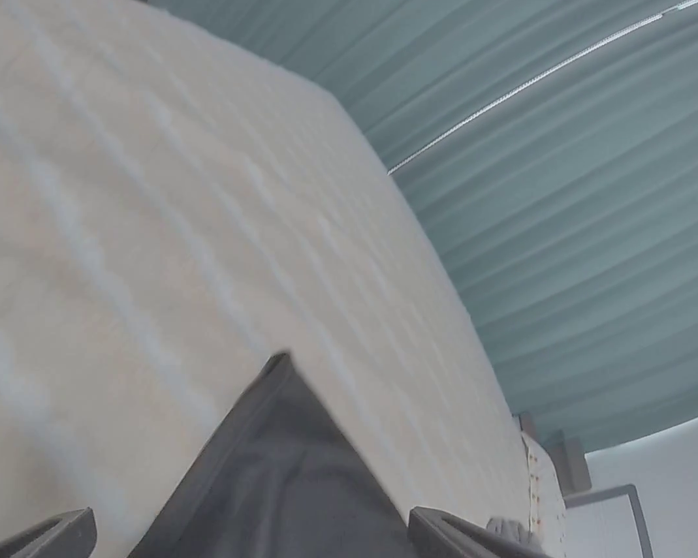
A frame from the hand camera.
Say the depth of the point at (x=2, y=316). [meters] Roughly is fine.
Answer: Looking through the camera, the point at (x=2, y=316) is about 0.10 m away.
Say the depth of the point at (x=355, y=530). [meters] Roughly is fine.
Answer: Looking through the camera, the point at (x=355, y=530) is about 0.23 m away.
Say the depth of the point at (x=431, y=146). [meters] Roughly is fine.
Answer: Looking through the camera, the point at (x=431, y=146) is about 1.44 m away.
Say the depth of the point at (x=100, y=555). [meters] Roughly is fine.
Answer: Looking through the camera, the point at (x=100, y=555) is about 0.09 m away.
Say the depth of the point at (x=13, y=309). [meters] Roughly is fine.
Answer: Looking through the camera, the point at (x=13, y=309) is about 0.11 m away.
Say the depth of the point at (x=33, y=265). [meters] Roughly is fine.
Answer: Looking through the camera, the point at (x=33, y=265) is about 0.13 m away.
